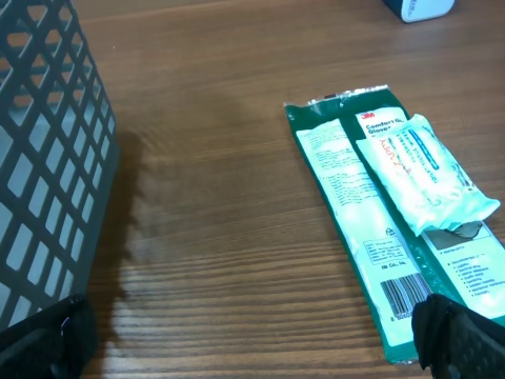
How much space is there between your fingertips and the packet at (440, 200) (m)? Number only.
0.254
